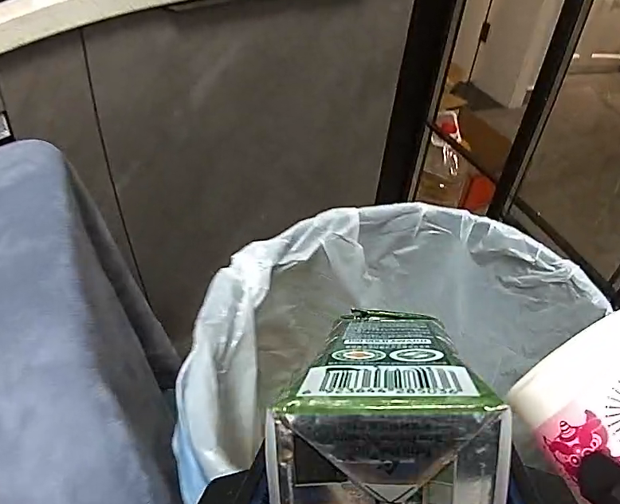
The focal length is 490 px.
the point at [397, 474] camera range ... 8 centimetres
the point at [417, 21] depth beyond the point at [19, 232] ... 46 centimetres
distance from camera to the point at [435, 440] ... 8 centimetres
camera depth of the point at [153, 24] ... 56 centimetres
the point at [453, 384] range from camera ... 9 centimetres
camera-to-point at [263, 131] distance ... 76 centimetres
